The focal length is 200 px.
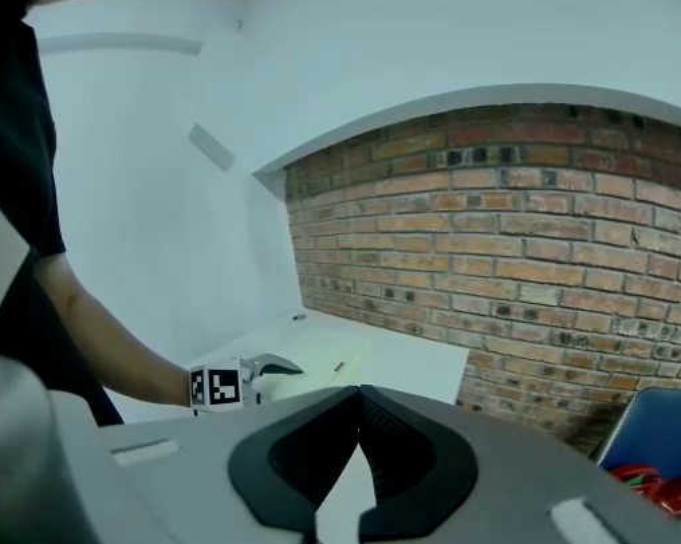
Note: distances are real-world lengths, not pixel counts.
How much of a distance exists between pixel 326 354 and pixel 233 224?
683mm

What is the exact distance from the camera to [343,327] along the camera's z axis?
2.606ft

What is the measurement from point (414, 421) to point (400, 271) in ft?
1.988

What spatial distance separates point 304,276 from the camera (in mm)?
972

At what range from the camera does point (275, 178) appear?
0.893 m

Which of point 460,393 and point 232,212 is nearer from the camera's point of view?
point 460,393

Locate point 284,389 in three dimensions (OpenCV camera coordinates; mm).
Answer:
(-160, 319, 502)

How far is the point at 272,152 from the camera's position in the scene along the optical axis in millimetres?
680

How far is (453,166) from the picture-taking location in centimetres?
46.4

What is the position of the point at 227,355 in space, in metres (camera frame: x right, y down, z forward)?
(-0.433, 0.305, 0.684)

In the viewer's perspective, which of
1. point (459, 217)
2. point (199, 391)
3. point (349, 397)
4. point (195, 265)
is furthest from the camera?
point (195, 265)

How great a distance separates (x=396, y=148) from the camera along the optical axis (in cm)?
55.3

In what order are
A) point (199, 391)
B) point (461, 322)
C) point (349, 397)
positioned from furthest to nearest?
1. point (461, 322)
2. point (199, 391)
3. point (349, 397)

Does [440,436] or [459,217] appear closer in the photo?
[440,436]

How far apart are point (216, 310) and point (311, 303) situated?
444 mm

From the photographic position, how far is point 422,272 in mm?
592

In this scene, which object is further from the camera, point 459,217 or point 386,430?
point 459,217

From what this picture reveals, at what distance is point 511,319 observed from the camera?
439 mm

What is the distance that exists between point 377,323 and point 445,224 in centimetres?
43.8

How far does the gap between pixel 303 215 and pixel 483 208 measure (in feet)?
2.250

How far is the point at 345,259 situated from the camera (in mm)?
783

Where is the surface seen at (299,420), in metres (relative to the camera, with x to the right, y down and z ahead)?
(-0.018, 0.059, 0.069)

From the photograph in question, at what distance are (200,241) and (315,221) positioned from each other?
51.5 cm
